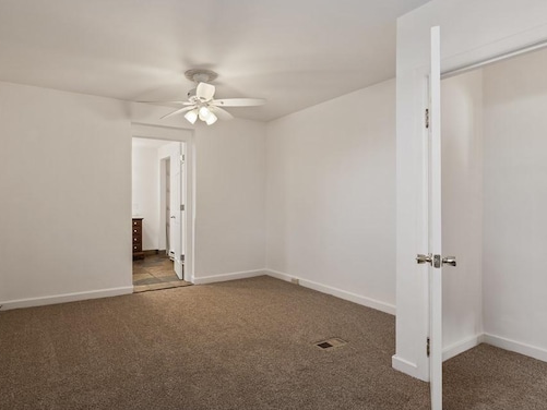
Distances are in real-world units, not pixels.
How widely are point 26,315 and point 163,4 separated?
331 centimetres

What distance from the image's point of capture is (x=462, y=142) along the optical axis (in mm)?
3002

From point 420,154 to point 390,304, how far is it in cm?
202

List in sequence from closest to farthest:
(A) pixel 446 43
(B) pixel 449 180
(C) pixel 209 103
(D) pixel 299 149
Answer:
(A) pixel 446 43
(B) pixel 449 180
(C) pixel 209 103
(D) pixel 299 149

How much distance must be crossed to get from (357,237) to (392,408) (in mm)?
2318

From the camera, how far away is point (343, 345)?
300cm

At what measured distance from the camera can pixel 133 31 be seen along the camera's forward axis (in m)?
2.63

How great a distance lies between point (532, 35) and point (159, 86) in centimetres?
331

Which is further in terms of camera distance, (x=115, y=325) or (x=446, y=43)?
(x=115, y=325)

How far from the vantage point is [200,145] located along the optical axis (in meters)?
5.07

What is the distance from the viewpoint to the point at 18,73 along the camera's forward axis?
340cm

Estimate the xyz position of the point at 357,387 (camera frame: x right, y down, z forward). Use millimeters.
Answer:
(536, 1184, 2323)

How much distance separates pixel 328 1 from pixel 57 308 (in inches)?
157

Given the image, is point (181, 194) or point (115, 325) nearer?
point (115, 325)

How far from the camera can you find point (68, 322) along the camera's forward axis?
333 cm

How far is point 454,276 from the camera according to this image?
2.95 metres

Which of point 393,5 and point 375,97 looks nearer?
point 393,5

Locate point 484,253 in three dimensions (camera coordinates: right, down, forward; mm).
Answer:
(1826, 426, 3231)

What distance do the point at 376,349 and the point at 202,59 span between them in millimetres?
2924

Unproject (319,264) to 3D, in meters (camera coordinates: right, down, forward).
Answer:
(0.60, 0.80, 4.78)

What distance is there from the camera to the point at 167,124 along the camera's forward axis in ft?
15.7

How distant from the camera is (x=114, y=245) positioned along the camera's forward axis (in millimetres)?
4349

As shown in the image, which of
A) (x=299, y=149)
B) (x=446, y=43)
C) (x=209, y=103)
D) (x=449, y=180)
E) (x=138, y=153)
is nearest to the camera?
(x=446, y=43)
